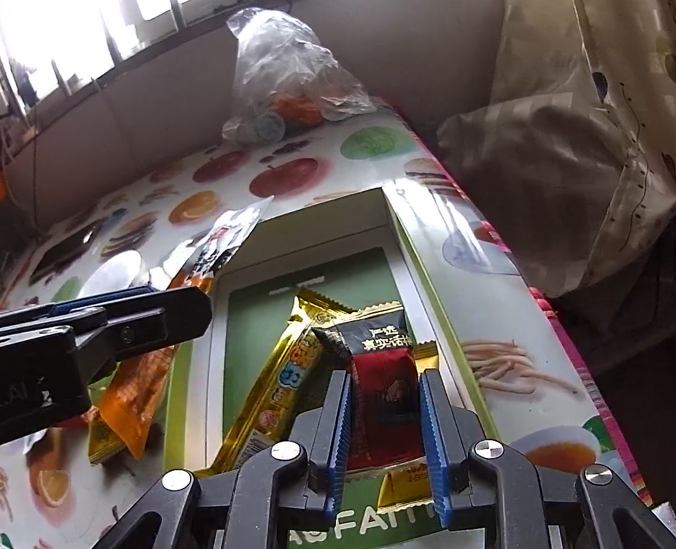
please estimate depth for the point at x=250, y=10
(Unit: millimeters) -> 392 mm, roughly.
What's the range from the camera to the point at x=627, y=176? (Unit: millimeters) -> The depth is 373 mm.
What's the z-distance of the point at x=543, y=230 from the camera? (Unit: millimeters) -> It's 472 mm away.
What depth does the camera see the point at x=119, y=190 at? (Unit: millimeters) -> I'd say 593 mm.
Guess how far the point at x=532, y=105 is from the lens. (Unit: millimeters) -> Roughly 442 mm.
